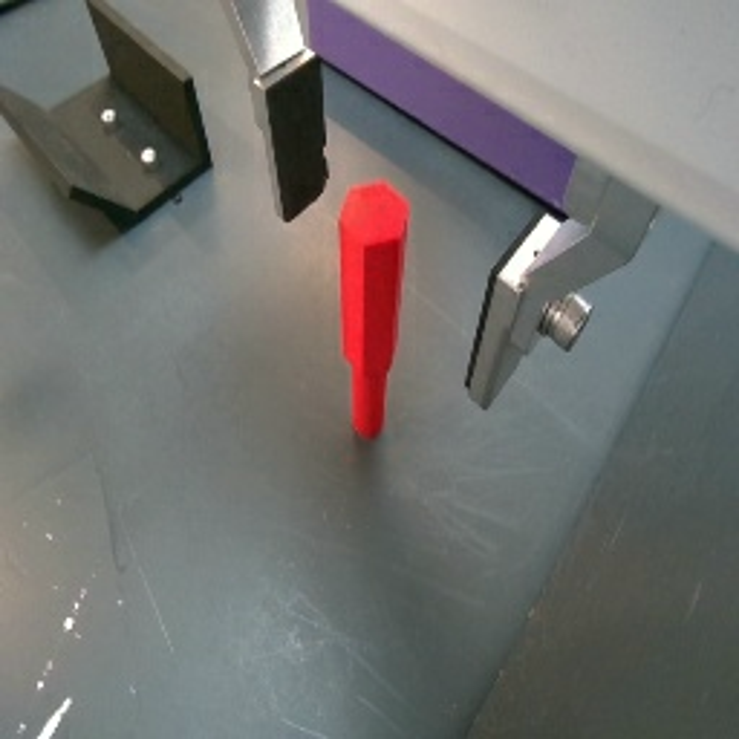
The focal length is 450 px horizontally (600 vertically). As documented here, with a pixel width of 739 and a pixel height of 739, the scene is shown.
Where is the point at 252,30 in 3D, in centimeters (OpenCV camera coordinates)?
(-3.3, -7.6, 13.4)

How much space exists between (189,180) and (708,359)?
0.302 meters

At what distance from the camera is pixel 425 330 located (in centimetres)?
24.6

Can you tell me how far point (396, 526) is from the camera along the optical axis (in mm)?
200

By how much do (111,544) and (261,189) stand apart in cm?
18.2

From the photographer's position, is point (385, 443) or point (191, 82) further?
point (191, 82)

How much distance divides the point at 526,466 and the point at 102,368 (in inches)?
8.60

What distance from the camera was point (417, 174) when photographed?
11.82 inches

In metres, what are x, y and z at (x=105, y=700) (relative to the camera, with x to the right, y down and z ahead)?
(-0.098, 0.095, 0.171)

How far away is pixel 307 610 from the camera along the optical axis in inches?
7.29

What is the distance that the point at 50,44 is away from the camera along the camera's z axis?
373 mm

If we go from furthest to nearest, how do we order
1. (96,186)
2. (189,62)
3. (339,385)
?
(189,62) → (96,186) → (339,385)

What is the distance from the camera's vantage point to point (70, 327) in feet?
0.811

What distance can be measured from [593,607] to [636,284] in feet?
0.527

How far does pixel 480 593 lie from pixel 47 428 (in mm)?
213

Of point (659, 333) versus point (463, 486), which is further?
point (659, 333)

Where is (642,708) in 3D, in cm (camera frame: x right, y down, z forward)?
(8.3, 7.5, 13.1)

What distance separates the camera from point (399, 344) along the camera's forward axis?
0.242 m

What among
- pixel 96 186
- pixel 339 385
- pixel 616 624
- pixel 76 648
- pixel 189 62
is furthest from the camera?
pixel 189 62

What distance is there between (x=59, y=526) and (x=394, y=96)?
285 millimetres

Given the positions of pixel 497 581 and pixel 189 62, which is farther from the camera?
pixel 189 62

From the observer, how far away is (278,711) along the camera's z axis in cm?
17.0

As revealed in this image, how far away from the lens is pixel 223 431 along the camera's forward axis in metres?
0.220
